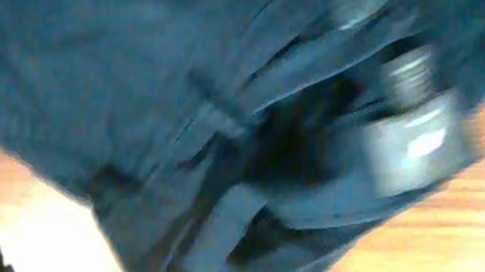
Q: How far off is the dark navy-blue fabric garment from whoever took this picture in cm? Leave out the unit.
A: 28.7
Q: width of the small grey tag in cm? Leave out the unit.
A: 4.6
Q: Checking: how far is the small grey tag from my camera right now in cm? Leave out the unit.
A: 23.9
